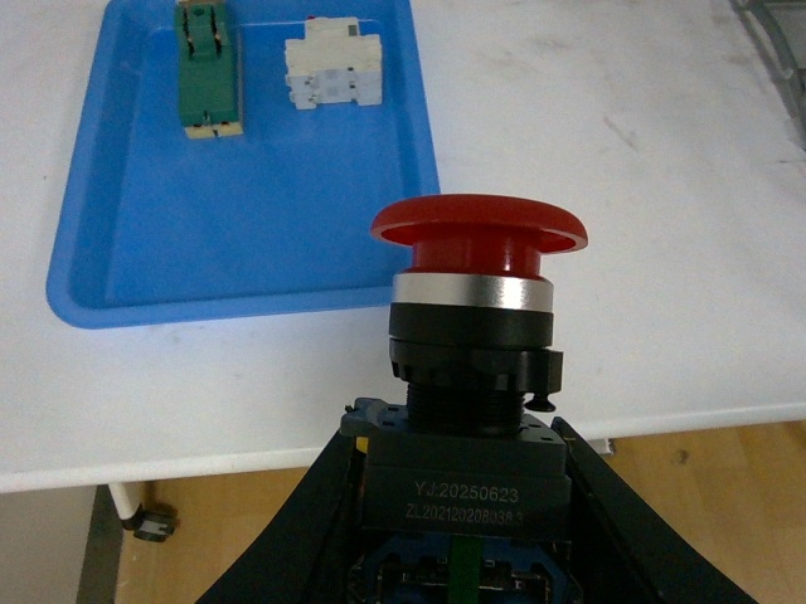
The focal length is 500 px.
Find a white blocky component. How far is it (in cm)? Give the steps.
Pixel: (334, 66)
Edges: (286, 63), (380, 63)
Size in the image = 380 − 286 = 94 px
Actual size ≈ 7.4 cm
Depth = focal length × actual size / size in the image = 500 × 7.4 / 94 = 39.4 cm
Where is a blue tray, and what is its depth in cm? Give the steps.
Pixel: (183, 229)
Edges: (72, 164), (435, 164)
Size in the image = 435 − 72 = 363 px
Actual size ≈ 25.7 cm
Depth = focal length × actual size / size in the image = 500 × 25.7 / 363 = 35.4 cm
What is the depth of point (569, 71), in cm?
45.7
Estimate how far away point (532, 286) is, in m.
0.08
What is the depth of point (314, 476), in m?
0.08
